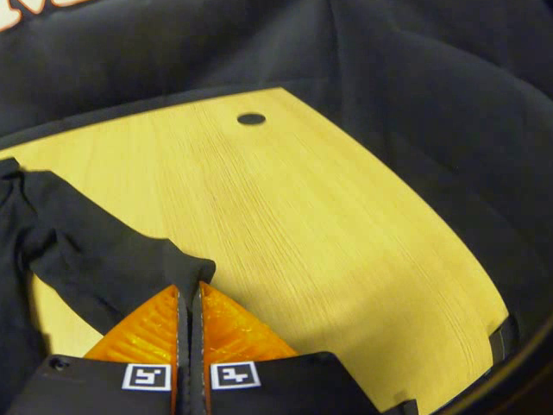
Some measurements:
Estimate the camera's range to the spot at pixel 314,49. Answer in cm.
78.0 cm
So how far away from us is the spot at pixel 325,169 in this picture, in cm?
39.7 cm
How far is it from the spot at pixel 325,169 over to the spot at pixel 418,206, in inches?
5.7 in
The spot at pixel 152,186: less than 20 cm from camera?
no
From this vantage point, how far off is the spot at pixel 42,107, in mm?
533 mm
